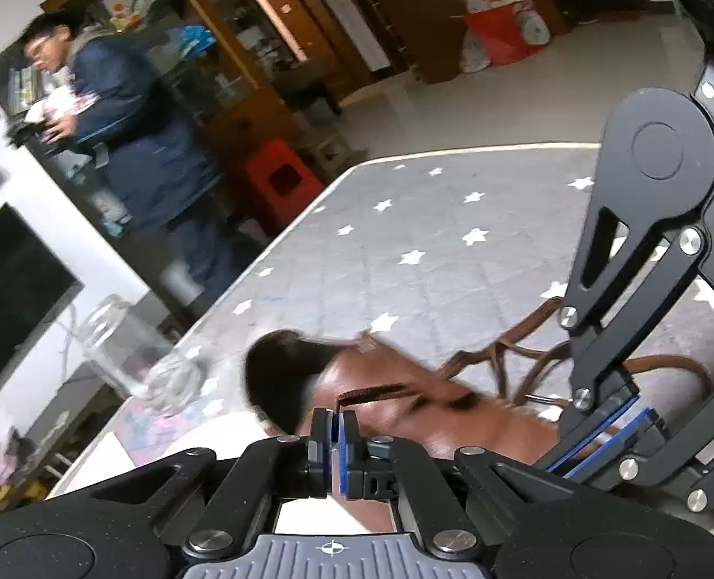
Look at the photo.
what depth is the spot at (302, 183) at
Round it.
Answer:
It's about 224 cm away.
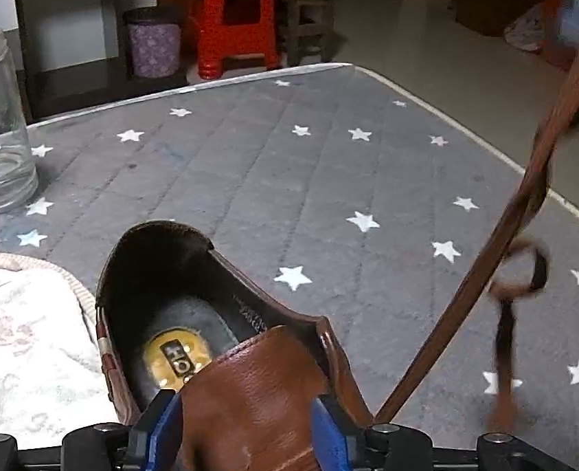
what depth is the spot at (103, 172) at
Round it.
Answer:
It's about 41 cm away.
